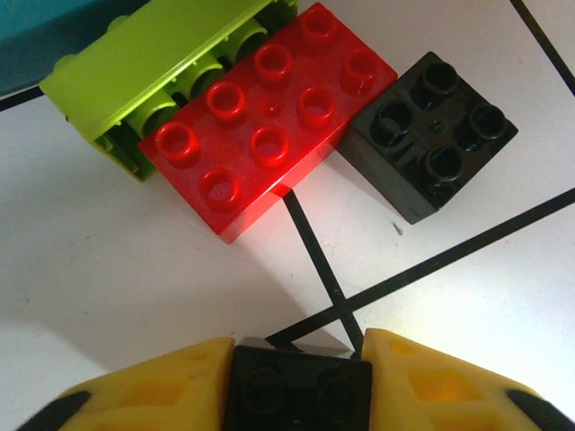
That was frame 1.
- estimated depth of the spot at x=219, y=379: 7.4 cm
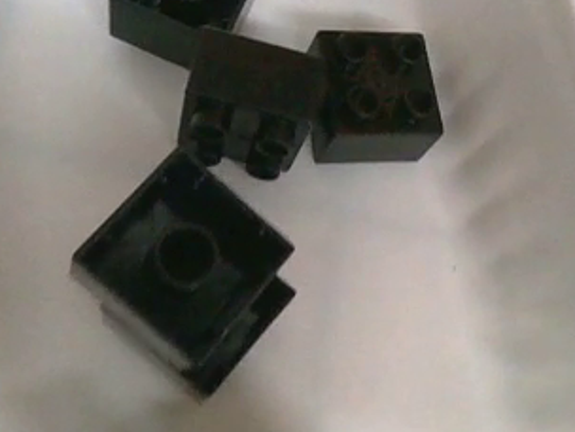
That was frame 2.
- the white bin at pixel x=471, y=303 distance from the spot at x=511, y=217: 2.7 cm
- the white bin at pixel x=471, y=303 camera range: 20.4 cm
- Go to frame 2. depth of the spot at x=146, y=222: 15.0 cm
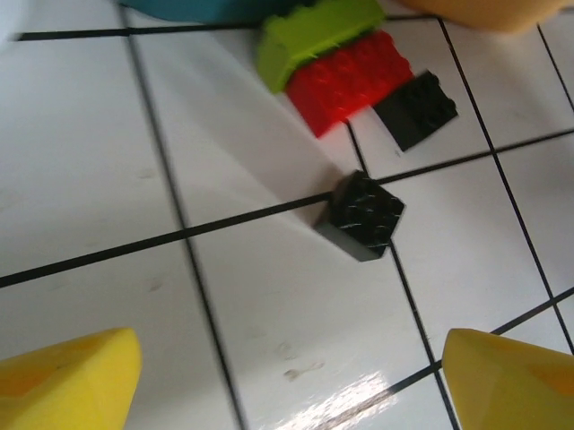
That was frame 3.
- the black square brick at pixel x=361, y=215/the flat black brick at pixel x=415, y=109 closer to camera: the black square brick
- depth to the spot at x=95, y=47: 15.9 cm
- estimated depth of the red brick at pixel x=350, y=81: 17.6 cm
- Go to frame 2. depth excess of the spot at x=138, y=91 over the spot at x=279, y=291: 3.6 cm
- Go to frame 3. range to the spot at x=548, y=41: 27.5 cm
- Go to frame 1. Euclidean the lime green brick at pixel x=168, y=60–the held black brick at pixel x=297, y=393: 7.9 cm
